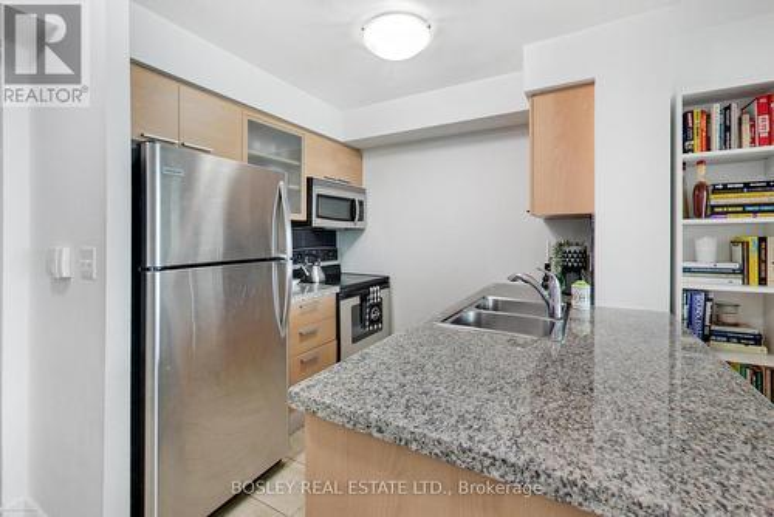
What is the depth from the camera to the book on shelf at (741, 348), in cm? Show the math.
Opposite edges: (709, 345), (767, 350)
True size parallel to the image plane: about 26.8 cm
Size in the image = sqrt((767 - 709)^2 + (350 - 345)^2) = 58 px
Focal length: about 350 px
Depth = focal length * true size / size in the image = 350 * 26.8 / 58 = 161.7 cm
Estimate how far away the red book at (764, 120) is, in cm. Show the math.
Opposite edges: (764, 95), (764, 145)
True size parallel to the image plane: about 22.0 cm
Size in the image = 145 - 95 = 50 px
Depth = focal length * true size / size in the image = 350 * 22.0 / 50 = 154.0 cm
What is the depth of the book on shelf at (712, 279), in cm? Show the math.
Opposite edges: (682, 279), (742, 279)
True size parallel to the image plane: about 27.6 cm
Size in the image = 742 - 682 = 60 px
Depth = focal length * true size / size in the image = 350 * 27.6 / 60 = 161.0 cm
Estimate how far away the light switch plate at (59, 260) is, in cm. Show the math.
Opposite edges: (60, 246), (60, 279)
True size parallel to the image plane: about 12.3 cm
Size in the image = 279 - 246 = 33 px
Depth = focal length * true size / size in the image = 350 * 12.3 / 33 = 130.5 cm
